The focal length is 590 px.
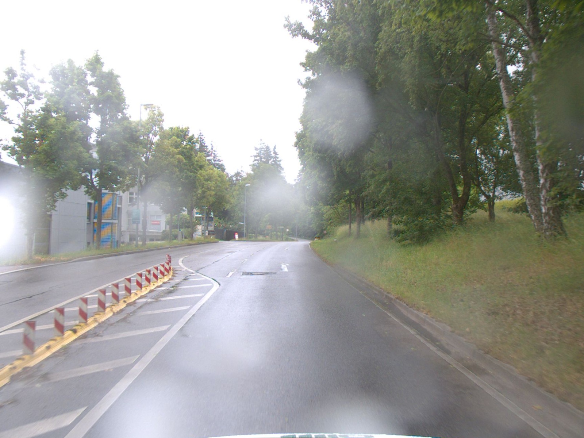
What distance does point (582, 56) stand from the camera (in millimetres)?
8139

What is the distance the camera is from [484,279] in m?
11.6

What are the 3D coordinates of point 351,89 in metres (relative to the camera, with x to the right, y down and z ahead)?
(2.05, -4.21, 20.17)

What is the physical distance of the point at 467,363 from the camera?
21.6 feet

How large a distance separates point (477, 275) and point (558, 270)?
2026 mm

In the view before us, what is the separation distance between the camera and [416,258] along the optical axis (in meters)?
17.6

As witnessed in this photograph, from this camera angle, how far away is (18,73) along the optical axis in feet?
71.8

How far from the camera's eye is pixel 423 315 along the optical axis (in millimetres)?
9201

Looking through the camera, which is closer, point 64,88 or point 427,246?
point 427,246

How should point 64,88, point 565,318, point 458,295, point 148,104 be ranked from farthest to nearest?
point 148,104
point 64,88
point 458,295
point 565,318

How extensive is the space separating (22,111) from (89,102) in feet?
23.0

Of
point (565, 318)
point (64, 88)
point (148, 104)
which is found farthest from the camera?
point (148, 104)

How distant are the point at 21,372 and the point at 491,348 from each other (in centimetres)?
508

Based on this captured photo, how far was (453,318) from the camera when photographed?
332 inches

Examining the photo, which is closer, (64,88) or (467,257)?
(467,257)

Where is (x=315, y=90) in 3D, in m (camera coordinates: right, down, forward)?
(0.85, -4.44, 21.40)

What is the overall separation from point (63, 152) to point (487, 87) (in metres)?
15.7

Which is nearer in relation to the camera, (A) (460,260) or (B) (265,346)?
(B) (265,346)

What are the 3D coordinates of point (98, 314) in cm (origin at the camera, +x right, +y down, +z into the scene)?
(-290, 137, 887)

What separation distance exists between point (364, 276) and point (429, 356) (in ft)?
28.8

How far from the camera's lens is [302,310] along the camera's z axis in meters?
10.7

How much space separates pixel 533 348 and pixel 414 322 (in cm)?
307

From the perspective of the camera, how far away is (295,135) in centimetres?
6258
